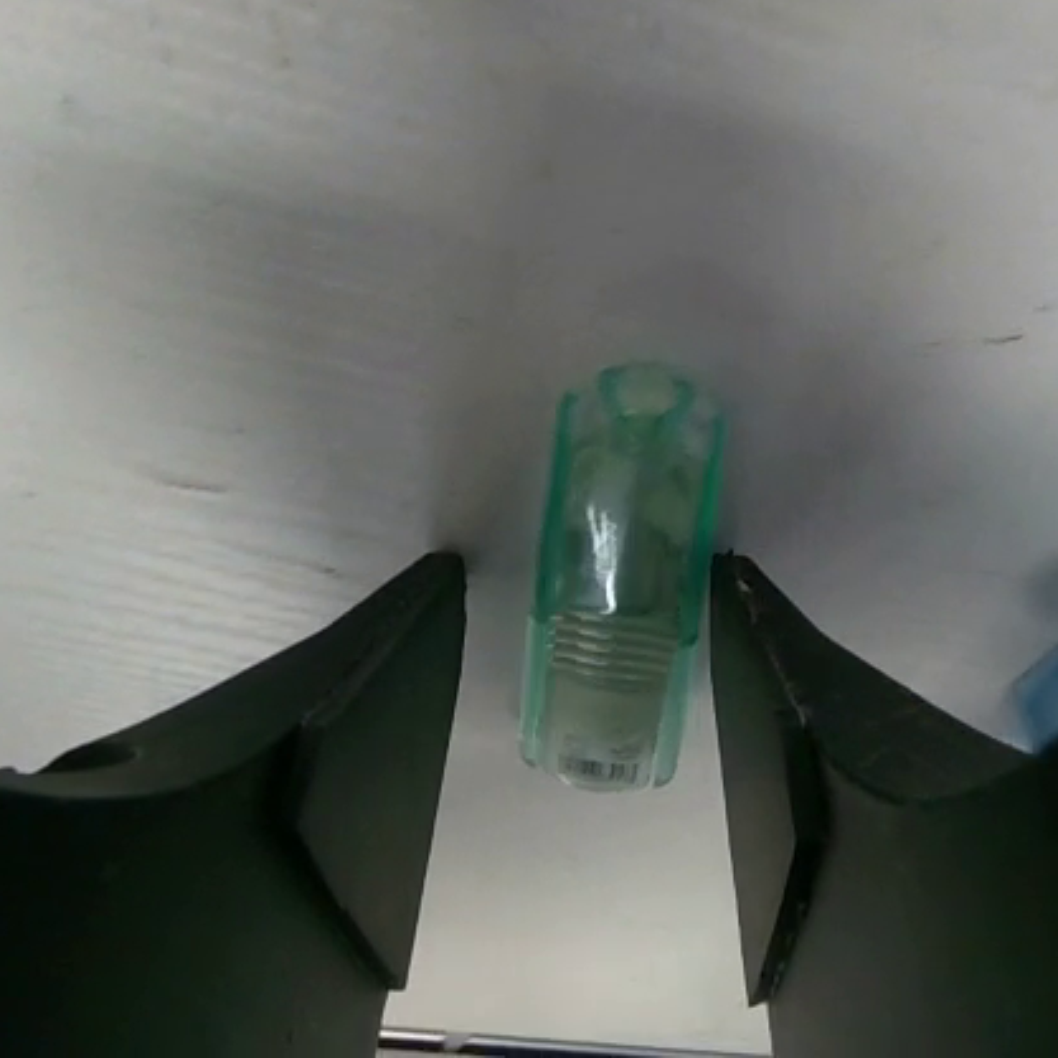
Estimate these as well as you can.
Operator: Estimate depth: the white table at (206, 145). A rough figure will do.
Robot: about 0.10 metres
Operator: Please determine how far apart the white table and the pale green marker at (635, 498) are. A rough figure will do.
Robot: about 0.07 metres
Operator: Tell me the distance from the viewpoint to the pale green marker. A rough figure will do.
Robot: about 0.13 metres
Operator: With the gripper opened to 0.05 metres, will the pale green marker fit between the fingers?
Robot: yes
